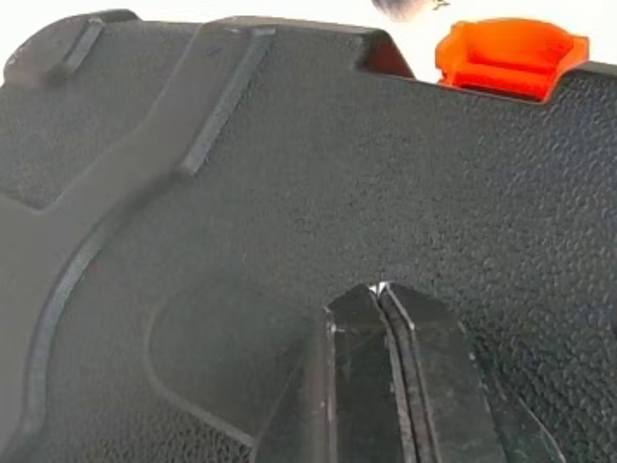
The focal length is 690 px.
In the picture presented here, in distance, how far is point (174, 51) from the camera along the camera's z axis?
16.3 centimetres

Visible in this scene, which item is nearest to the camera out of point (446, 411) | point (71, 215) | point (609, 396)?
point (446, 411)

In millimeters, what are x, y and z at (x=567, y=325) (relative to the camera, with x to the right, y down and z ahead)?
(38, 14, 99)

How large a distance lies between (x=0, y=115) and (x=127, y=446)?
0.099 meters

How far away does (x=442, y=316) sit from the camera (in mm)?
85

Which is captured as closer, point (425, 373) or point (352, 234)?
point (425, 373)

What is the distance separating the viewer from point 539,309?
101 millimetres

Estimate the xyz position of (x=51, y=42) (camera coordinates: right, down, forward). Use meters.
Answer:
(-0.063, -0.047, 0.173)

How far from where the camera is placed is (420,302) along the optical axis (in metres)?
0.088

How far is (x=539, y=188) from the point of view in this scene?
0.373 feet

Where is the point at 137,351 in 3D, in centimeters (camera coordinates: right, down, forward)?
(-3.2, 2.2, 12.7)

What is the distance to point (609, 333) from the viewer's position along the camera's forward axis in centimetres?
9.8

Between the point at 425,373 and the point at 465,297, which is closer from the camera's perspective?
the point at 425,373

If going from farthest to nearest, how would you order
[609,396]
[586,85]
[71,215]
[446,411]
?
[71,215], [586,85], [609,396], [446,411]

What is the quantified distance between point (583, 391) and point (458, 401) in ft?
0.120

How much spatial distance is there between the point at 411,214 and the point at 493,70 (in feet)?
0.105

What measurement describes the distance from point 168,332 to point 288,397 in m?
0.060

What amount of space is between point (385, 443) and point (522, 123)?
7.6 centimetres

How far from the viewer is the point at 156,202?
0.142m

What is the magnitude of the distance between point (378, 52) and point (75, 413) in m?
0.092

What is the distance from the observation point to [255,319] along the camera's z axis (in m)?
0.119

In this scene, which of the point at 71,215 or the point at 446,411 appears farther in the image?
the point at 71,215

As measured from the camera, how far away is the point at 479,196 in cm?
11.7
